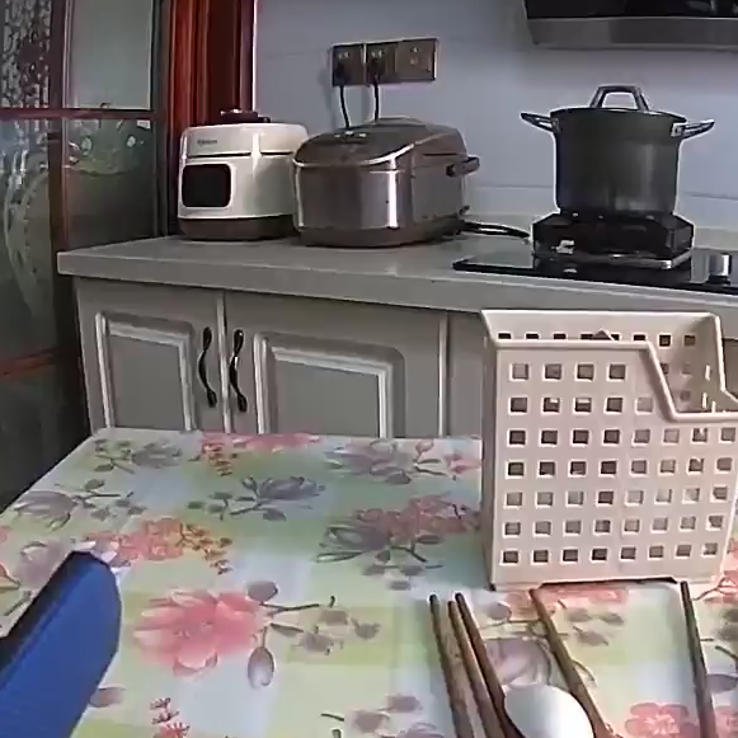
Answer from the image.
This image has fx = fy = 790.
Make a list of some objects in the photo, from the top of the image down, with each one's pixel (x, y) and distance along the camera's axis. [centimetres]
black cooking pot: [620, 160], 108.3 cm
white rice cooker: [235, 178], 138.7 cm
silver rice cooker: [381, 182], 126.6 cm
white dining chair: [29, 247], 144.2 cm

